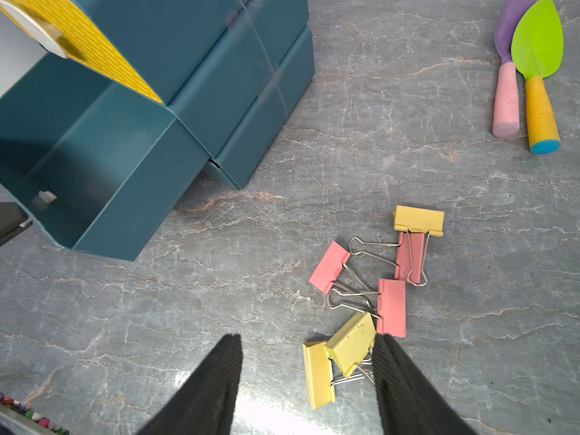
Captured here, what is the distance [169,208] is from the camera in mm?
237

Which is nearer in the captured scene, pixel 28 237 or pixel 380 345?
pixel 380 345

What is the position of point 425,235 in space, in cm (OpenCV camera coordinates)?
(15.1, 1.8, 26.4)

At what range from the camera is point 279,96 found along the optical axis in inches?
12.06

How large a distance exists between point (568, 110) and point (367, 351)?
37.7cm

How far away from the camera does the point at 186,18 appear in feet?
0.555

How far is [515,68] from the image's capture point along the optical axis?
0.996ft

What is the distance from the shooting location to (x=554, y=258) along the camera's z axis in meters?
0.245

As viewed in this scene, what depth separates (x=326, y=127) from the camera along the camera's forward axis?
34.0 cm

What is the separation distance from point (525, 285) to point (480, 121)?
195mm

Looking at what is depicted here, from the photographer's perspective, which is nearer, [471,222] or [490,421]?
[490,421]

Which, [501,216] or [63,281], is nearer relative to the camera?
[501,216]

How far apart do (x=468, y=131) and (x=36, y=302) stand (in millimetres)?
599

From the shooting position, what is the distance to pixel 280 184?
0.327 m

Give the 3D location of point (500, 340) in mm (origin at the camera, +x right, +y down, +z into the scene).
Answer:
(211, 114, 234)

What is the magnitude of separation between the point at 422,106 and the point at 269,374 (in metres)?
0.367

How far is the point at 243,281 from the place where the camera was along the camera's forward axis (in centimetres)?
29.8
